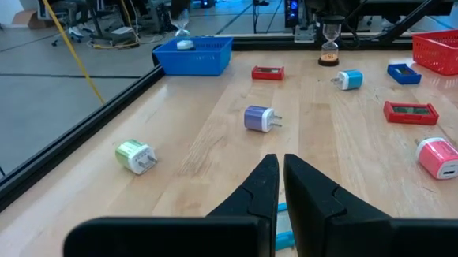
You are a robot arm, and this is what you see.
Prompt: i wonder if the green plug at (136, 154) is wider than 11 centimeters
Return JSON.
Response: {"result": false}

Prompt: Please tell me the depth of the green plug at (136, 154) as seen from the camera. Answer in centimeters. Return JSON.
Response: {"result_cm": 28.7}

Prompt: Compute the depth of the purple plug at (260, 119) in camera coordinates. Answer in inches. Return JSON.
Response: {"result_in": 13.6}

